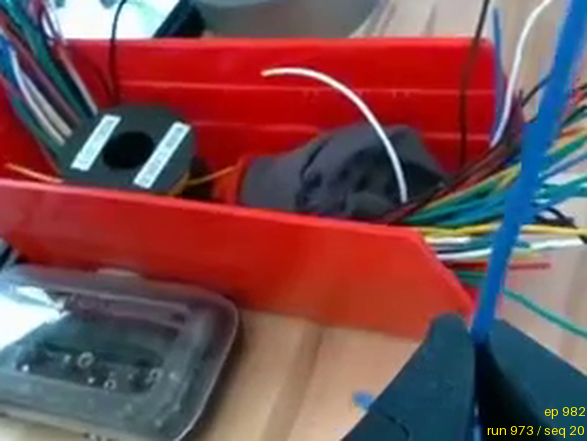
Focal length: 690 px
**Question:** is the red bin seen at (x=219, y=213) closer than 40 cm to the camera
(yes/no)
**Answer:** Yes

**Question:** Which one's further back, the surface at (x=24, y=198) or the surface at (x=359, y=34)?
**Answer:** The surface at (x=359, y=34)

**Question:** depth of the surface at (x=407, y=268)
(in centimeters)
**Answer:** Around 24.2 cm

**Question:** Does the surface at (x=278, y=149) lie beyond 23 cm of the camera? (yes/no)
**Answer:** Yes

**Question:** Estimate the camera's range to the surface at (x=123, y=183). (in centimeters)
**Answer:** Around 33.2 cm

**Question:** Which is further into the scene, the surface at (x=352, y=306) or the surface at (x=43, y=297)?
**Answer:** The surface at (x=43, y=297)

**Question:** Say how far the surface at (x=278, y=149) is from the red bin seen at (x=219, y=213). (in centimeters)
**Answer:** Around 10.0 cm

